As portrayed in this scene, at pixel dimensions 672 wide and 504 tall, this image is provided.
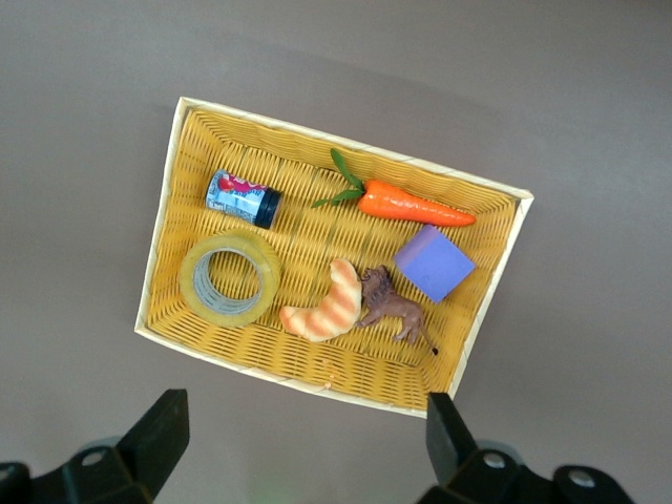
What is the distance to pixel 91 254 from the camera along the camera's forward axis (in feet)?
1.710

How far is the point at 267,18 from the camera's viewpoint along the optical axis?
1.509 ft

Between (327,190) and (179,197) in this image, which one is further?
(327,190)

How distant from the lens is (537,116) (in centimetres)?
47.7

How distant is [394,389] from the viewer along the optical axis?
0.504 meters

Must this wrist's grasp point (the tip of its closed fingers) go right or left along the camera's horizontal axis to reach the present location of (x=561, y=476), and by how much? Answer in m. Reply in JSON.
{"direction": "right", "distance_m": 0.065}

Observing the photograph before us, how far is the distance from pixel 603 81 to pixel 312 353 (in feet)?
1.564

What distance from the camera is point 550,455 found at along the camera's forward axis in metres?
0.570

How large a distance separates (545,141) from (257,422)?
0.526 meters

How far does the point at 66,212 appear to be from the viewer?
510 mm

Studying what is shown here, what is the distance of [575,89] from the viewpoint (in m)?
0.470

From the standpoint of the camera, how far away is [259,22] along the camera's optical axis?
18.14 inches

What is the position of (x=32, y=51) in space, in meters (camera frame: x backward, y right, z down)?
(-0.471, -0.358, -0.236)

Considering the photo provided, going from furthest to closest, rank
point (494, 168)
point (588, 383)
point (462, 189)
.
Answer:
point (588, 383) → point (494, 168) → point (462, 189)

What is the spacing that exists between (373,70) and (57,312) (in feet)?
1.682

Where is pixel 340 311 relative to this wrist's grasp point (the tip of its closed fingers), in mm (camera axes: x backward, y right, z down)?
(-327, 13, 10)

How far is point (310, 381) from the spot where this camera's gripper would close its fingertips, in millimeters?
340

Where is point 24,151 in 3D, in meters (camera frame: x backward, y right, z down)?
(-0.495, -0.386, -0.125)

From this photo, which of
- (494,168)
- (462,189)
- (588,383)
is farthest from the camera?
(588,383)

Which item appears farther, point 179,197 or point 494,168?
point 494,168

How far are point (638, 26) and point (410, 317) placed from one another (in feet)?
1.382

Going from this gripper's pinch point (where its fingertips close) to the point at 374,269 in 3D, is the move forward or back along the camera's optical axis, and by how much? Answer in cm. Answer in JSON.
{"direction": "forward", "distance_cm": 33.4}

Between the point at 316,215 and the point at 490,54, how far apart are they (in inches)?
10.85

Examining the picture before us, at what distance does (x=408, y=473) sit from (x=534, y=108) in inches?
20.31

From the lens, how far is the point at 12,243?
0.519 meters

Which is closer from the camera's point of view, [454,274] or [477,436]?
[454,274]

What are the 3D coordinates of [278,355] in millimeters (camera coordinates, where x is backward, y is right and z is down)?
(-508, -75, 127)
